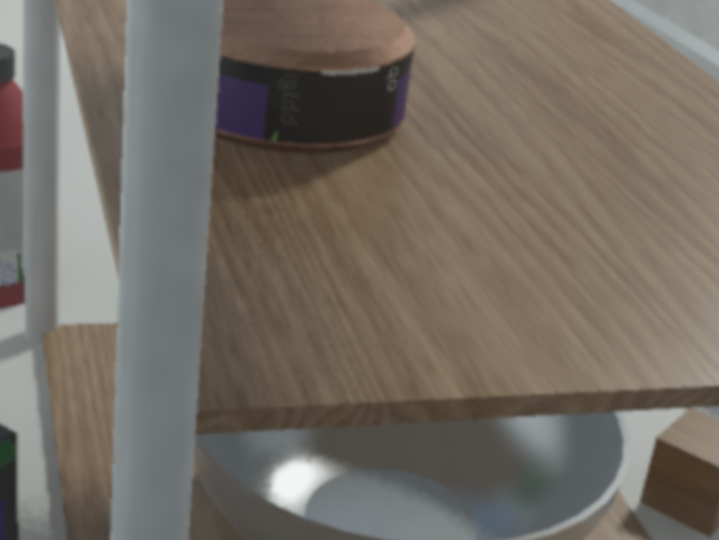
Farther one, the spot at (255,470) or the spot at (194,96)? Reply in plain English. Answer: In this photo, of the spot at (255,470) and the spot at (194,96), the more distant one is the spot at (255,470).
Camera-to-spot at (146,151) range? Measure in centimetres. Reply in plain English. Answer: Seen from the camera, the spot at (146,151) lies at a depth of 27.3 centimetres.
What is the depth value of the block located at (699,472)? Measure in centimetres. Reply in plain English. Answer: The estimated depth of the block located at (699,472) from the camera is 65.3 centimetres.
From the spot at (46,461), how far is the block located at (699,472)? Measure in centimetres. Reply in plain English. Answer: The direct distance between the spot at (46,461) and the block located at (699,472) works out to 31.3 centimetres.
